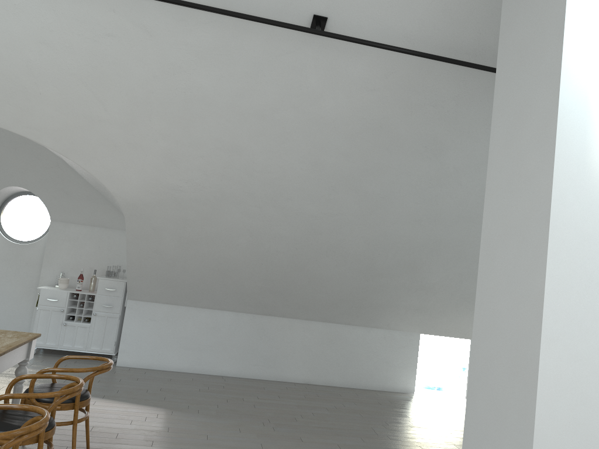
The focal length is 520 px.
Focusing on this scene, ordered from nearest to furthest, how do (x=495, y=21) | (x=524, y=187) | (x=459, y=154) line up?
(x=524, y=187) < (x=495, y=21) < (x=459, y=154)

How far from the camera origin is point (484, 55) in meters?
4.44

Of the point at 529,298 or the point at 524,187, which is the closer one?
the point at 529,298

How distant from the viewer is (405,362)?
7.90 m

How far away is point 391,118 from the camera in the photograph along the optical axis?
493 centimetres

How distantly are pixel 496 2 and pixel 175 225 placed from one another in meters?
4.03

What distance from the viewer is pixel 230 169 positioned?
5414mm

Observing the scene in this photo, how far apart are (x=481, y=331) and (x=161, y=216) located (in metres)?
3.84

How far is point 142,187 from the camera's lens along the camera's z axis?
220 inches

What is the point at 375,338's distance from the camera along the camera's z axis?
25.7 feet

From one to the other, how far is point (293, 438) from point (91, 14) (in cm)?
423

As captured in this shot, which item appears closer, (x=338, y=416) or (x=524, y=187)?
(x=524, y=187)

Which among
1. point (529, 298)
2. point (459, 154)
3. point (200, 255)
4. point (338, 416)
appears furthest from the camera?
point (200, 255)

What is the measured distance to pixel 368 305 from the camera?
7382 mm

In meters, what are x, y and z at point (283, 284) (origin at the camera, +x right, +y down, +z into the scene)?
(-0.21, 1.02, 6.98)

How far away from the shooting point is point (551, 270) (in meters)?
2.83

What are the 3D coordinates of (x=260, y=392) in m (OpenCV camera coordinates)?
(-0.51, 2.37, 6.70)

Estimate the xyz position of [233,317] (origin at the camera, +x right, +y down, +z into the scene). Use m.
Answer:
(-0.95, 1.56, 7.48)

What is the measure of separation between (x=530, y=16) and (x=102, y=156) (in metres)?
4.05

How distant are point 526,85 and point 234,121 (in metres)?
2.64

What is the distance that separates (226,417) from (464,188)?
353cm

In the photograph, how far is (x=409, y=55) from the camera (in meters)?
4.44

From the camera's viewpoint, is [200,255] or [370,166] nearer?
[370,166]
